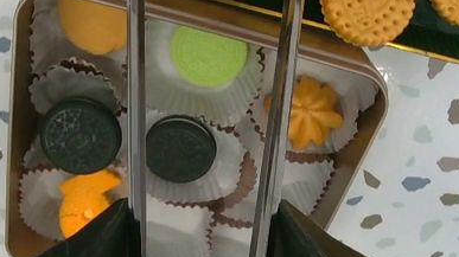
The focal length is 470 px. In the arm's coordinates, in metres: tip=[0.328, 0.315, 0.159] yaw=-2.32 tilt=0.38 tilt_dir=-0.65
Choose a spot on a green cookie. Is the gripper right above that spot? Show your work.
Green cookie: at (208, 56)
Spot straight below the gripper: (215, 73)
Offset right in the picture ≈ -0.005 m
Offset up in the picture ≈ 0.009 m
Picture right, in the arm's axes = (cos(yaw), sin(yaw)) = (cos(-2.32), sin(-2.32)) = (-0.681, -0.732)
Picture up, in the arm's axes = (-sin(yaw), cos(yaw)) = (0.732, -0.681)
Move = offset right × picture right + offset up × picture up = -0.005 × (-0.681, -0.732) + 0.009 × (0.732, -0.681) = (0.010, -0.002) m
Target = tip + move = (0.328, 0.315) + (0.010, -0.002) = (0.338, 0.313) m
Length of the move = √(0.010² + (-0.002)²) = 0.010 m
Lined up (within 0.02 m)? 0.010 < 0.02, so yes
